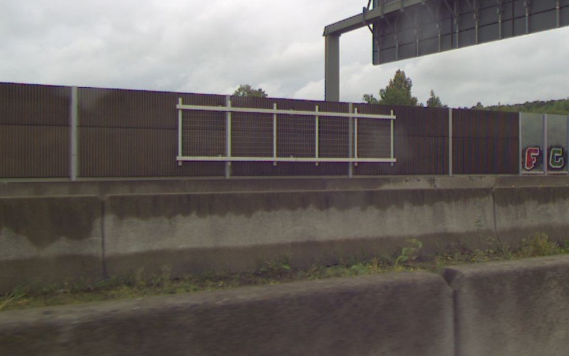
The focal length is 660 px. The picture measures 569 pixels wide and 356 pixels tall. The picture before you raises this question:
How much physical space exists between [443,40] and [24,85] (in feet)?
49.9

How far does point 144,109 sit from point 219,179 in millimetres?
3888

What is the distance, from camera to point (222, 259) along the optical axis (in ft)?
26.3

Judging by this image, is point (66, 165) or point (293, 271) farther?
point (66, 165)

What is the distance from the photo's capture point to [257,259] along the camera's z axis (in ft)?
26.8

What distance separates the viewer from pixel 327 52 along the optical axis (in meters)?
30.4

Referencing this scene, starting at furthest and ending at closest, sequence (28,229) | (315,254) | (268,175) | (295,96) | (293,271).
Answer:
(295,96) > (268,175) > (315,254) > (293,271) > (28,229)

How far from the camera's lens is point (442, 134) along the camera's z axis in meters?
32.3

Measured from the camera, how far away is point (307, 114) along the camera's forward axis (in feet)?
93.4

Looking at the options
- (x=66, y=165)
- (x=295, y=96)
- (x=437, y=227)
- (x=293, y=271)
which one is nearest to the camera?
(x=293, y=271)

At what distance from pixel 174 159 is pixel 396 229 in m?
17.6

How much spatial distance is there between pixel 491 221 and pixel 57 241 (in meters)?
6.45

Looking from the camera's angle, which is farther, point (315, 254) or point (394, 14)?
point (394, 14)

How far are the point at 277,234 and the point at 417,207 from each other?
235 centimetres

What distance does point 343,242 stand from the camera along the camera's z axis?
29.2 feet

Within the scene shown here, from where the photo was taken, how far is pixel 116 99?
24688mm

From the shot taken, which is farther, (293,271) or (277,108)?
(277,108)

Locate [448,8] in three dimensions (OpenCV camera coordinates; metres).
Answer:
(6.04, -6.00, 23.65)

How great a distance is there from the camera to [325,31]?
99.5 feet

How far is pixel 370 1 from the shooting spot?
28480mm

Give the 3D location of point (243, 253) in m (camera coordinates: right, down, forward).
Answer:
(-0.50, 0.89, 8.17)

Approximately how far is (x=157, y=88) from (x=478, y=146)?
1695 cm

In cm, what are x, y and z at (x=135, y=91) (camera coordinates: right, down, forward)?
(-563, -316, 2500)
